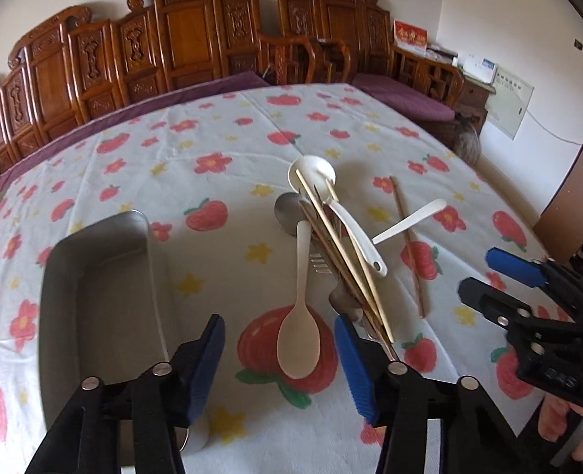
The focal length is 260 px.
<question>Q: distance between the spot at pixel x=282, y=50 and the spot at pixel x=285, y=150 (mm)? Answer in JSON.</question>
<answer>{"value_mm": 718}</answer>
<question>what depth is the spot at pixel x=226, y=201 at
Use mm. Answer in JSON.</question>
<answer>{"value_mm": 291}</answer>
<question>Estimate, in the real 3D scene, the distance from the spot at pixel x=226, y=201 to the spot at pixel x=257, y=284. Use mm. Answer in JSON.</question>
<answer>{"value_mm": 117}</answer>
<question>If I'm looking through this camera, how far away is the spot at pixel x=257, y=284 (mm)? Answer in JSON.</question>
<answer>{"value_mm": 223}</answer>
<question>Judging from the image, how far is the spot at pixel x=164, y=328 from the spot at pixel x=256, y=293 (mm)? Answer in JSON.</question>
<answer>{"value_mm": 91}</answer>
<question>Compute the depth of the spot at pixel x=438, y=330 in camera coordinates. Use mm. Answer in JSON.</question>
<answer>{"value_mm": 198}</answer>
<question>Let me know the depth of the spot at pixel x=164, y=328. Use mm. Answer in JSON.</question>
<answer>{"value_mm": 143}</answer>
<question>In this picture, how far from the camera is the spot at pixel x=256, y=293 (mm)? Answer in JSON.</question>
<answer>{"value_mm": 217}</answer>
